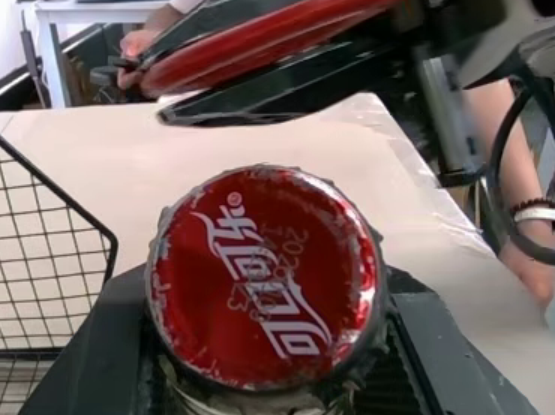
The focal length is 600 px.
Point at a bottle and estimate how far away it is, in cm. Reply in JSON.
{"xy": [266, 280], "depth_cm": 6.6}
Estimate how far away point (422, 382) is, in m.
0.064
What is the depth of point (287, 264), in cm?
6.7
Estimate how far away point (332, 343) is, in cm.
6.3
